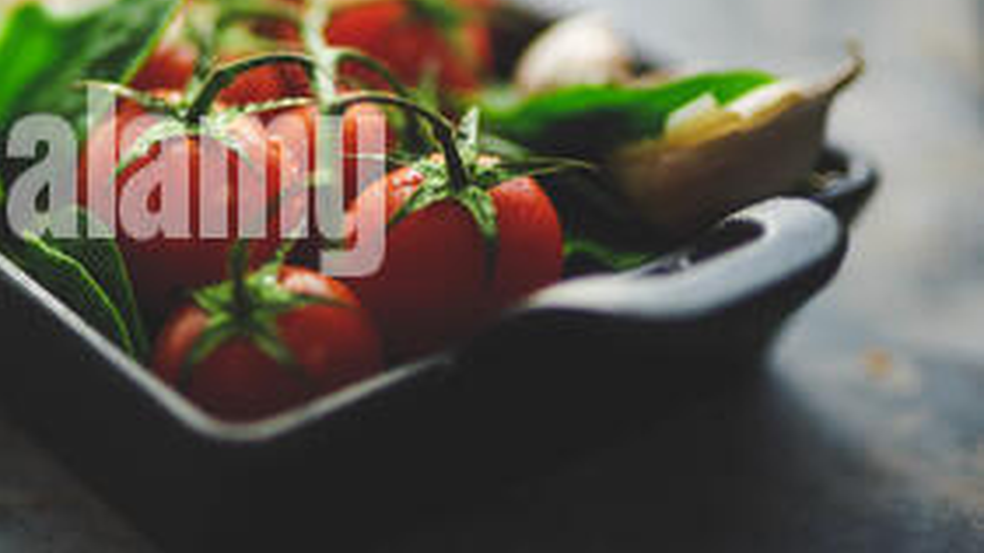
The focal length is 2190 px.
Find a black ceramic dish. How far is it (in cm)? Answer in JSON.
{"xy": [344, 432], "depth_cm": 27.5}
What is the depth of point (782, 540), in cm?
31.9
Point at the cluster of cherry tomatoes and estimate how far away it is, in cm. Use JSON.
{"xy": [264, 117], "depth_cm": 31.6}
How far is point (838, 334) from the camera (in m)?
0.372
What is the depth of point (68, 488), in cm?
33.1
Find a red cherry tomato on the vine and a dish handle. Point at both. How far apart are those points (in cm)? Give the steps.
Red cherry tomato on the vine: pixel (260, 376), depth: about 28.4 cm
Dish handle: pixel (719, 271), depth: about 27.4 cm
Gap in the image plane: about 5.9 cm
Depth gap = 28.4 - 27.4 = 1.0 cm
Total distance = sqrt(gap in the image plane^2 + depth gap^2) = sqrt(5.9^2 + 1.0^2) = 6.0 cm
